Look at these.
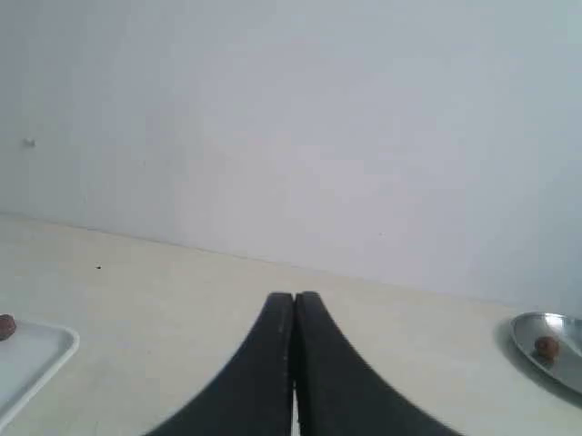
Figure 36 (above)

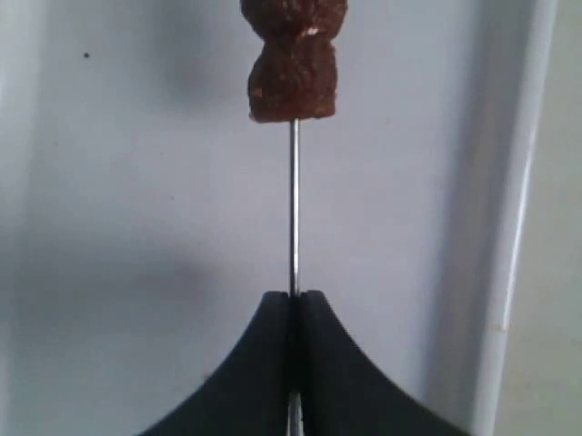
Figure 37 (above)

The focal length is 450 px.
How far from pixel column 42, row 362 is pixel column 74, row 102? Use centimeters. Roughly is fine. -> 10
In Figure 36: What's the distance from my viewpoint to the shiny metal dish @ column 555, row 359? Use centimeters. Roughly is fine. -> 55
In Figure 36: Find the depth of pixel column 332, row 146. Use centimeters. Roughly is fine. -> 62
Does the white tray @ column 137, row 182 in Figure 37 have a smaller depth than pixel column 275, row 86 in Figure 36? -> Yes
